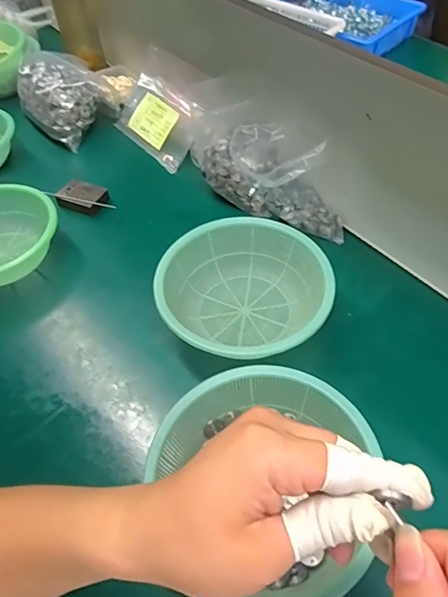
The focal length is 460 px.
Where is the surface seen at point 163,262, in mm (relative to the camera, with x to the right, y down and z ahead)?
(-67, -40, 512)

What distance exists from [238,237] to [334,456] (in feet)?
1.25

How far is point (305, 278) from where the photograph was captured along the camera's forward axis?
533mm

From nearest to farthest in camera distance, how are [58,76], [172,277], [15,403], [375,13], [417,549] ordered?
[417,549], [15,403], [172,277], [58,76], [375,13]

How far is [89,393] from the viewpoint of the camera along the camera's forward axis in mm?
486

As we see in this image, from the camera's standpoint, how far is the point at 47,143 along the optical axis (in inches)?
31.06

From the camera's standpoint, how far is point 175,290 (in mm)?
545

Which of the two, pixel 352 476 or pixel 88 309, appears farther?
pixel 88 309

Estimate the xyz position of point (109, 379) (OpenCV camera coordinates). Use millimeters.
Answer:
(-121, 86, 494)

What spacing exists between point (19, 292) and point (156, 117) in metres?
0.36

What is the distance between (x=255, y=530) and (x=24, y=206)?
0.58 meters

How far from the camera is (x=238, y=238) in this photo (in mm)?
558

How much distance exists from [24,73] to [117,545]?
78.8 cm

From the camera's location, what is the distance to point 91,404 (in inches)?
18.83

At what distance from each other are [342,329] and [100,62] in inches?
29.39

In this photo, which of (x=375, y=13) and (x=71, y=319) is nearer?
(x=71, y=319)

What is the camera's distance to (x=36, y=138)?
2.580 feet

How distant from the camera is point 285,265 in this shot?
0.56 m

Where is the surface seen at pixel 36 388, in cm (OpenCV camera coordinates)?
(-19.6, 9.4, 49.0)

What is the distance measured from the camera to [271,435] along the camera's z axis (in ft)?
0.68

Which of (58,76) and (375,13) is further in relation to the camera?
(375,13)

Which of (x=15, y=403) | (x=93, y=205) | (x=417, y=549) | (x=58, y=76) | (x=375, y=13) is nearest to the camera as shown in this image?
(x=417, y=549)

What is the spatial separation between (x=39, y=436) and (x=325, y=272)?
338 millimetres
